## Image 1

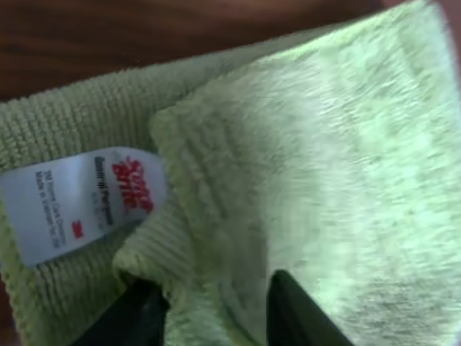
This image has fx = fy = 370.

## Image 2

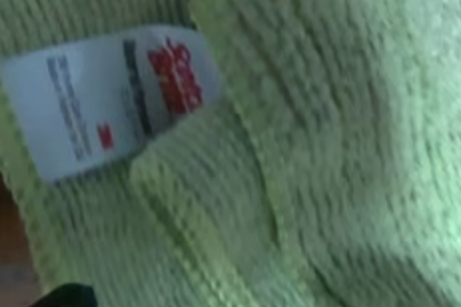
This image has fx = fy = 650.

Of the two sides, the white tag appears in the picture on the left.
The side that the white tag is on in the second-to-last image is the left.
